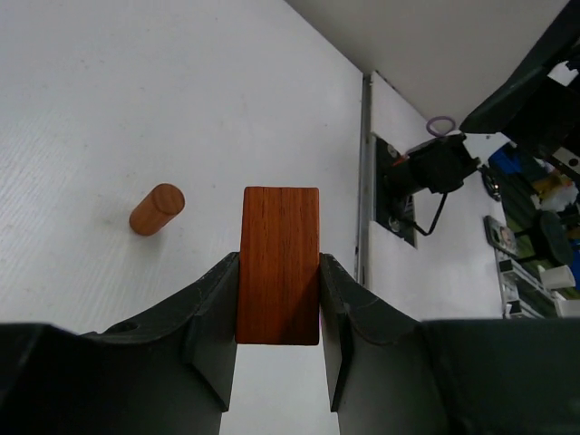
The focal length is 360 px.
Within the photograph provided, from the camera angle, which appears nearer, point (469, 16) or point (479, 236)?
point (469, 16)

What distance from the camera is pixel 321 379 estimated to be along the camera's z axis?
1.350 ft

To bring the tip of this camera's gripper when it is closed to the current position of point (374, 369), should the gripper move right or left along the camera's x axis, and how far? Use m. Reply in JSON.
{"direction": "right", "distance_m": 0.017}

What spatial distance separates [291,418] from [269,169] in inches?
11.63

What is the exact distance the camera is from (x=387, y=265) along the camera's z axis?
57.6 centimetres

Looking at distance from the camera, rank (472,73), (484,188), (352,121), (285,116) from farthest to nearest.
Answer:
(484,188), (472,73), (352,121), (285,116)

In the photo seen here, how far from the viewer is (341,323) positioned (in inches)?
3.03

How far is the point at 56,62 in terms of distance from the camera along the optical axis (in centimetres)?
32.8

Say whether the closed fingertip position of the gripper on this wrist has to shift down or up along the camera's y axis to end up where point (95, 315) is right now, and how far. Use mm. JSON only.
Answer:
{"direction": "down", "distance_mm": 59}

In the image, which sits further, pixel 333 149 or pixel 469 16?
pixel 469 16

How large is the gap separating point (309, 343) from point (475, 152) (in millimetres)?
525

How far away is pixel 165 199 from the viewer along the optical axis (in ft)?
0.957

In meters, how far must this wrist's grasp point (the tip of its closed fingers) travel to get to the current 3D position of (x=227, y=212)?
0.262

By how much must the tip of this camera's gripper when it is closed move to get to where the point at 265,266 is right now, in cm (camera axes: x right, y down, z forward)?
(-0.4, 0.0, -2.1)

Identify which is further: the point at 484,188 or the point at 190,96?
the point at 484,188

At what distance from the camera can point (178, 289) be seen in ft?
1.099

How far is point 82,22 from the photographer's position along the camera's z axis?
359mm

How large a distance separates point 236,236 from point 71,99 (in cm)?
20.7

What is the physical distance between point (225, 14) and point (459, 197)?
2.265ft

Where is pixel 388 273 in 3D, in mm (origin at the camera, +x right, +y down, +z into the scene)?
(154, 81, 571)

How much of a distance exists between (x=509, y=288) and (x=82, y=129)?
3.184 feet

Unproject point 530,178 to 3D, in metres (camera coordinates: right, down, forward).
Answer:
(2.986, -0.559, 4.406)

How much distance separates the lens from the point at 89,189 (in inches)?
12.23

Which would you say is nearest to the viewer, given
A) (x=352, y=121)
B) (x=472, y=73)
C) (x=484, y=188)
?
(x=352, y=121)

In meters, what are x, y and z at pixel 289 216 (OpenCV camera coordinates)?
(-0.001, -0.002, 0.135)

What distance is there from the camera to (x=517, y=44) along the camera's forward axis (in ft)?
2.328

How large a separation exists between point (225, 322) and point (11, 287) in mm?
234
